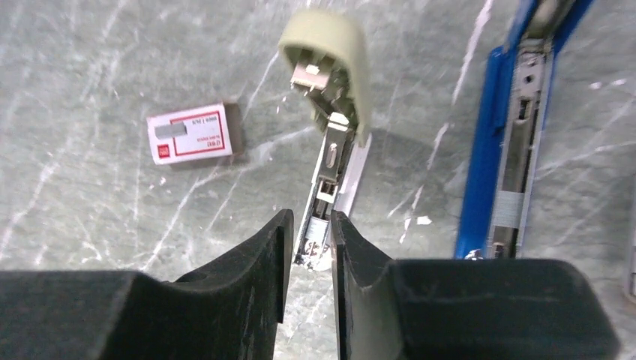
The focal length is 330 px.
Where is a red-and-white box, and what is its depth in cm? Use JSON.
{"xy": [195, 134], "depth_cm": 23.4}
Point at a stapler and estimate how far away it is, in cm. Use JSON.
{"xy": [321, 44], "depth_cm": 10.3}
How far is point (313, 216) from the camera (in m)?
0.218
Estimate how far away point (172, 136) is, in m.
0.239
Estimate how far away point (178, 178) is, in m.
0.261
